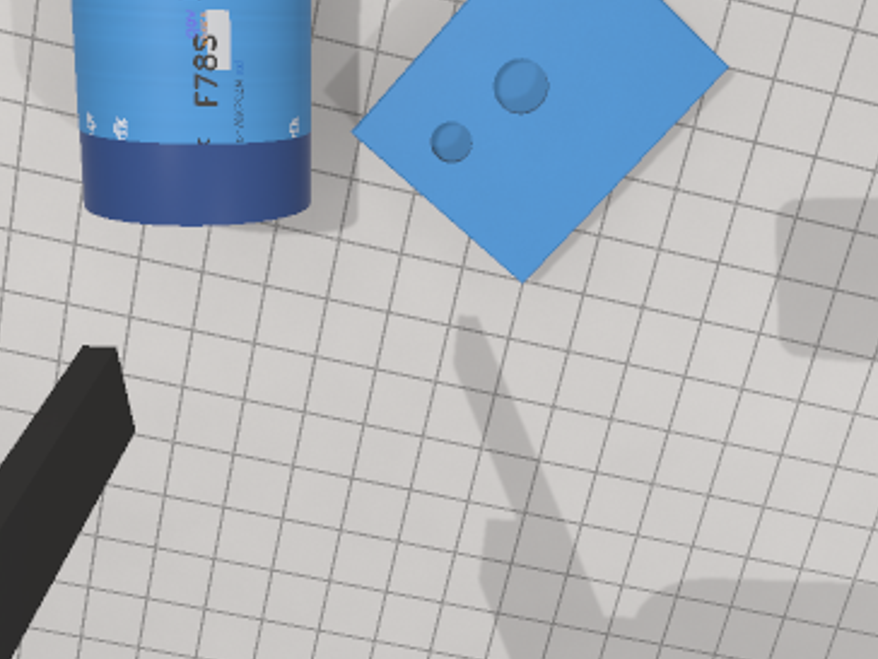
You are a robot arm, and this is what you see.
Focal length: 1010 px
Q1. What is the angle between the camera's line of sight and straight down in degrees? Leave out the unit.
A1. 19

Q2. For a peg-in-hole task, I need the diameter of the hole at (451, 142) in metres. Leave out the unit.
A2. 0.009

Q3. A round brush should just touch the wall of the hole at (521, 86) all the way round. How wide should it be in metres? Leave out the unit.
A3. 0.011

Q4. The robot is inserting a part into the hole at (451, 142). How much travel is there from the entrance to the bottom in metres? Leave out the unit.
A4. 0.004

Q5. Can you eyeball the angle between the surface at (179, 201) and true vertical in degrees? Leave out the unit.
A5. 85

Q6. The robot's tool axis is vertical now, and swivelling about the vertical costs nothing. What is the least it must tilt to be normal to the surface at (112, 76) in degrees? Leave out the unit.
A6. 27

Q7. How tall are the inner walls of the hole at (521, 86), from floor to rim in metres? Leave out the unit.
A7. 0.004

